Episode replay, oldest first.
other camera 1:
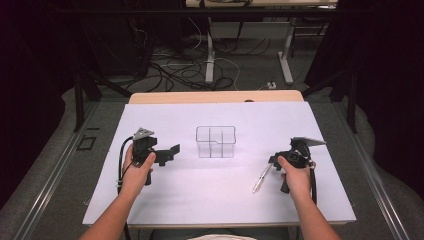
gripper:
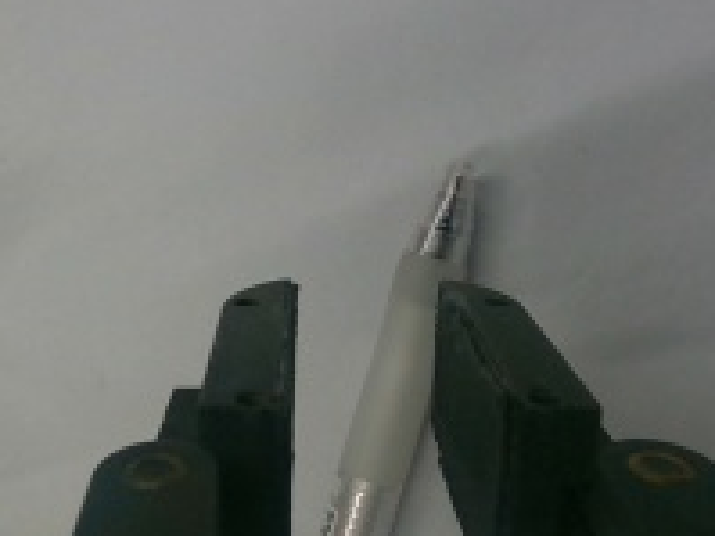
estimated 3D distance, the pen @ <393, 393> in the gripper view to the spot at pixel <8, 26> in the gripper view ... 140 mm
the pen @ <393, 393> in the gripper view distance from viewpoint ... 131 mm
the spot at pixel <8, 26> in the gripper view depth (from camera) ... 194 mm
